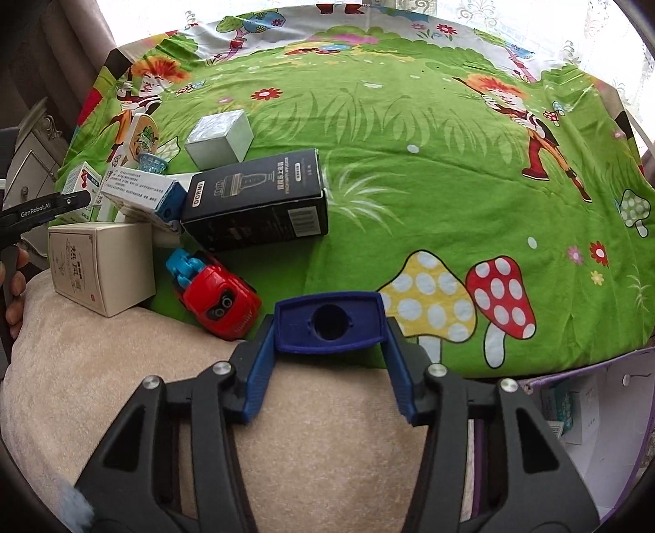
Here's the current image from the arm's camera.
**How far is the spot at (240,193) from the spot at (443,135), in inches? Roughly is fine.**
7 inches

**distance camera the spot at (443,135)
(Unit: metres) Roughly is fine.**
0.20 metres

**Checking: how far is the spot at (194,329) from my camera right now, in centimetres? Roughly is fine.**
12 centimetres

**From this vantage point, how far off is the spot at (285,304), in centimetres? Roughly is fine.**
11 centimetres

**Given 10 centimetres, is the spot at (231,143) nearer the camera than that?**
No

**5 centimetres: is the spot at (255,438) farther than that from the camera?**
Yes

